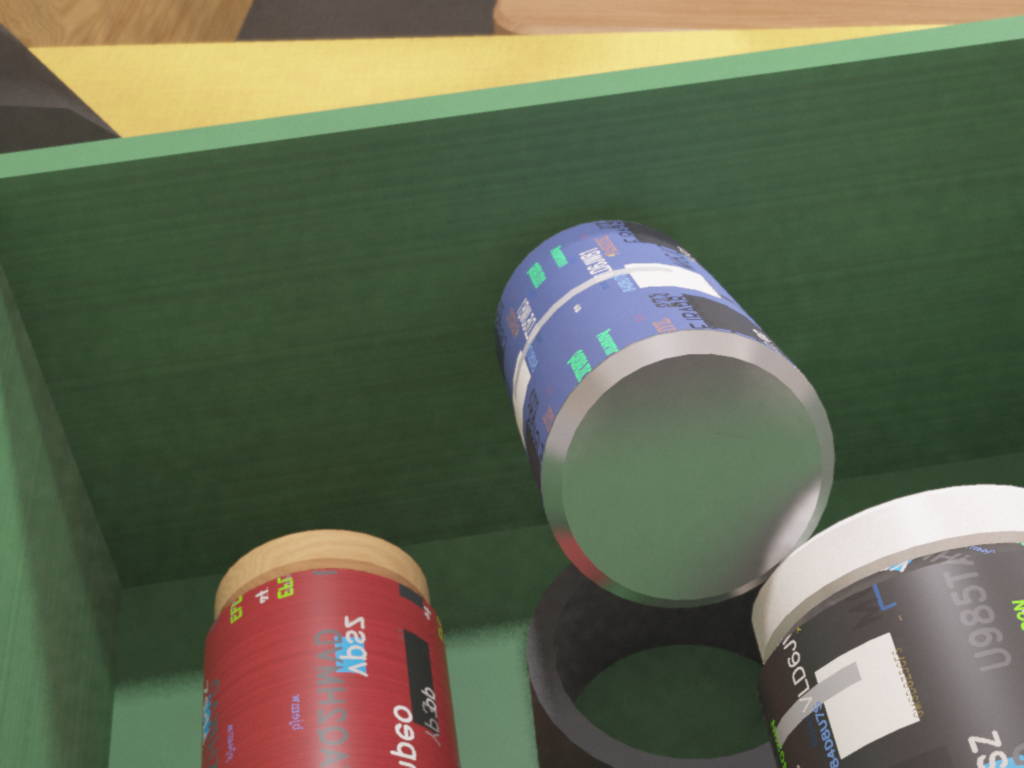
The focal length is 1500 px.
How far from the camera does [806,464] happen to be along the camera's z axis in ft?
1.081

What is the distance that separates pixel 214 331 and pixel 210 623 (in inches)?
4.31

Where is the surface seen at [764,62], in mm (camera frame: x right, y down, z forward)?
(71, -90, 420)

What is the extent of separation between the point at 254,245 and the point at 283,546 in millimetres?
87

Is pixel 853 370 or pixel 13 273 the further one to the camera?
pixel 853 370

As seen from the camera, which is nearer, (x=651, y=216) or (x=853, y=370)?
(x=651, y=216)

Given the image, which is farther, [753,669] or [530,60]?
[530,60]

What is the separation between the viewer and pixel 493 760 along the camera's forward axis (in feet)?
1.481

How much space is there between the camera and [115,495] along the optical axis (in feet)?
1.594

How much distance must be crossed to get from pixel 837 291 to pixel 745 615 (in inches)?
4.15

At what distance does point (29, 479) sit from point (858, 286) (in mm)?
256

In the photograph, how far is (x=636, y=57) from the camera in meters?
0.765

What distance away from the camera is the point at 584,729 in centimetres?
40.0

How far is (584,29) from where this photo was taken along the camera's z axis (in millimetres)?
1228

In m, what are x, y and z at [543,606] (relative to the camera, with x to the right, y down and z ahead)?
(0.009, 0.064, 0.433)

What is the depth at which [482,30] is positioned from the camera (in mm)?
2189

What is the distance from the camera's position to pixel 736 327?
0.330 m
